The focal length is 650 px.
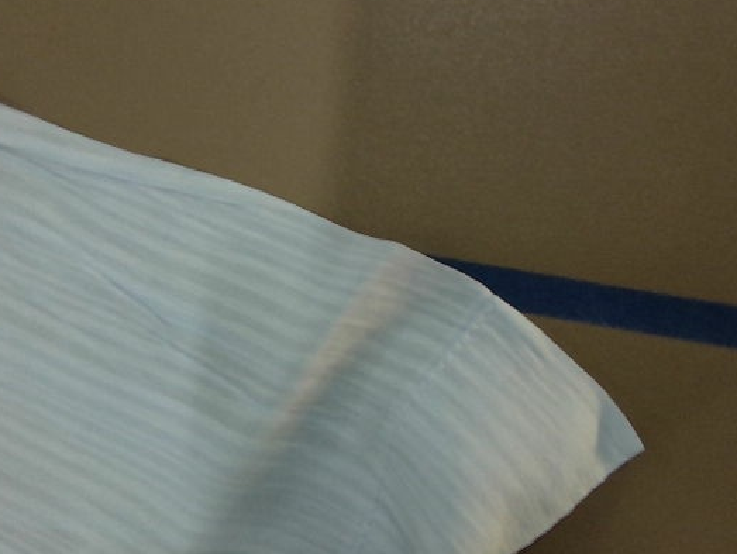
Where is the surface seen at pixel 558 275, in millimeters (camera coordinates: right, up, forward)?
(46, 0, 158)

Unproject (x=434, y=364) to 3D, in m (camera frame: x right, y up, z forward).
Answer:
(0.016, -0.021, 0.156)

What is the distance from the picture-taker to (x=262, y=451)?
0.164m

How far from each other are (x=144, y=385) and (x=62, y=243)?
42 millimetres

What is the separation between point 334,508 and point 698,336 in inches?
3.83

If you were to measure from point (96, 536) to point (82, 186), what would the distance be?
0.091 meters

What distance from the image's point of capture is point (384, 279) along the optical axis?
159 mm

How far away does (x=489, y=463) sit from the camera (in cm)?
15.4

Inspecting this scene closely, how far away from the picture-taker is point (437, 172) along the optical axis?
16.0 cm

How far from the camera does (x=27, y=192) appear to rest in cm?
16.8

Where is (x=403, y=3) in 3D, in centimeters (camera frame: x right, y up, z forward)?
(0.9, 6.7, 15.9)

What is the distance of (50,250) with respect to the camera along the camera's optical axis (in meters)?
0.168

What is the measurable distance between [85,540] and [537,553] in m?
0.115

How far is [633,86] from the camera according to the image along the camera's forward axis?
6.11 inches

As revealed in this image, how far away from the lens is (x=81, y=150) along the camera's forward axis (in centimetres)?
16.6

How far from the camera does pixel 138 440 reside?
0.550ft

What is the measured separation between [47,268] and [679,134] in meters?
0.161

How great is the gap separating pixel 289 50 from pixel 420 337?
0.256 feet
